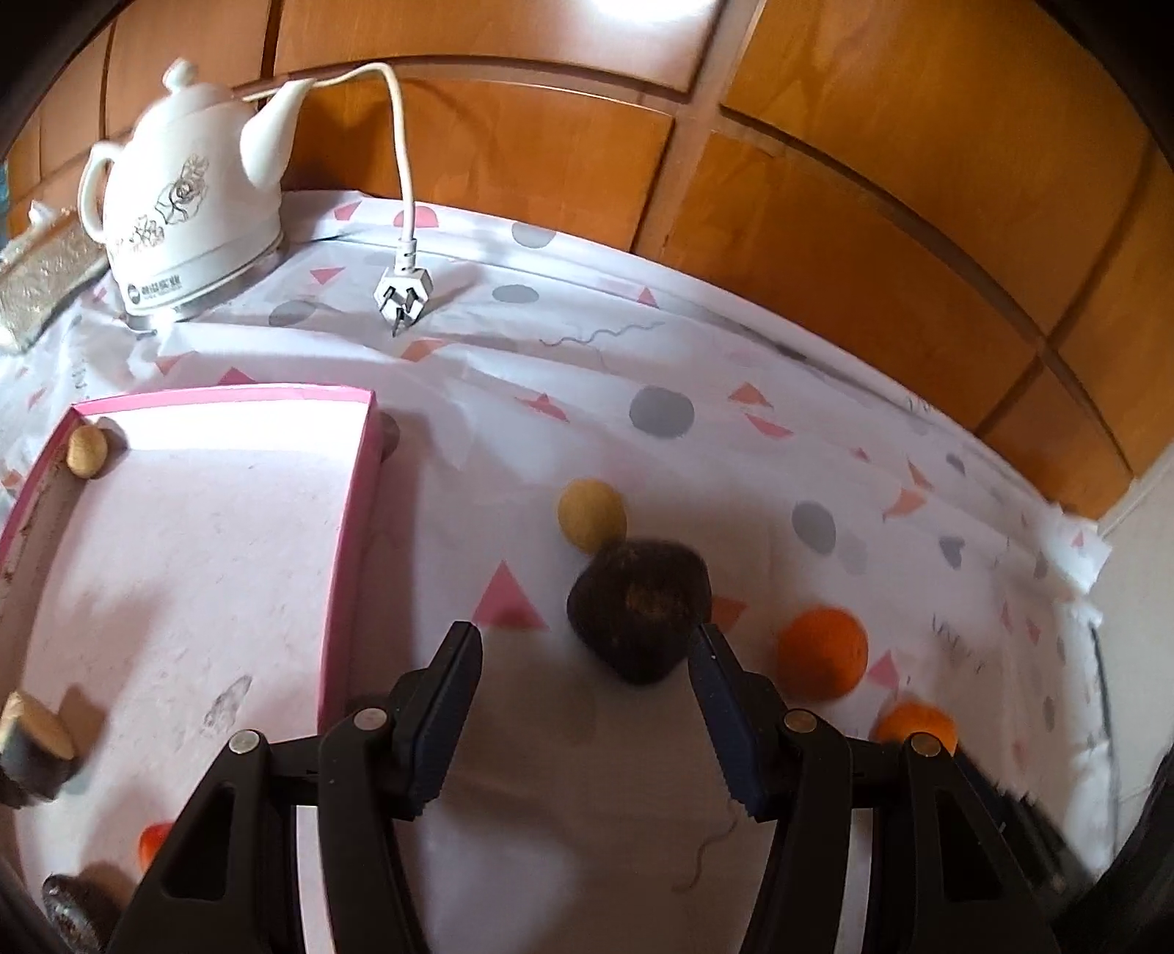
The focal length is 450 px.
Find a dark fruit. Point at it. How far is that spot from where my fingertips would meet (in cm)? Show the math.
Where the fingertips would meet: pixel (581, 628), depth: about 13.1 cm
Dark fruit: pixel (637, 618), depth: about 13.8 cm
Ahead = object depth - fingertip depth = 13.8 - 13.1 = 0.7 cm
Right of the fingertips: about 1.7 cm
Down from the fingertips: about -0.1 cm
Distance = sqrt(ahead^2 + right^2 + down^2) = sqrt(0.7^2 + 1.7^2 + (-0.1)^2) = 1.8 cm
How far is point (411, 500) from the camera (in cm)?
16.0
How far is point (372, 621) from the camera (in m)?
0.132
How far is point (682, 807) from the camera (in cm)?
12.4
